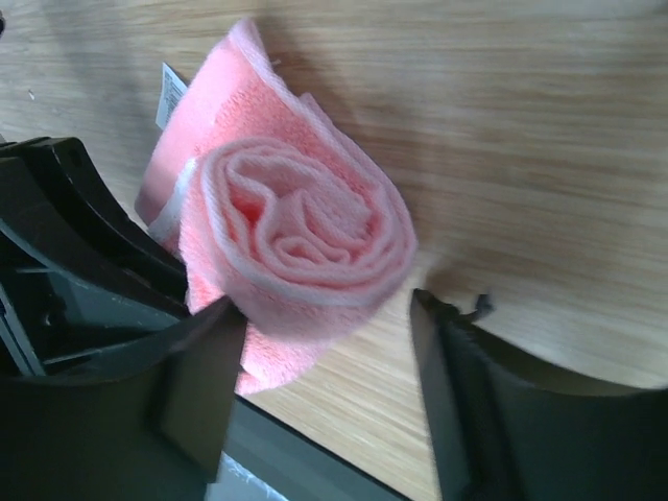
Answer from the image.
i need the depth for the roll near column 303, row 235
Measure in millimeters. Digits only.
120
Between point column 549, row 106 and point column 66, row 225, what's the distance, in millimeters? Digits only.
165
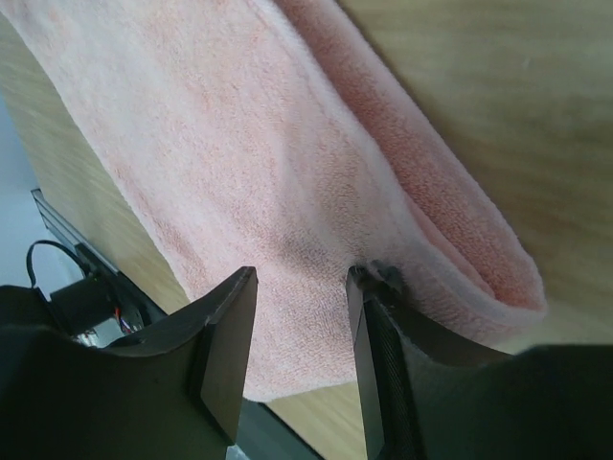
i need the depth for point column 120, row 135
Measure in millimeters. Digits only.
248
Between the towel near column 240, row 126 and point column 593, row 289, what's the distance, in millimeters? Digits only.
142
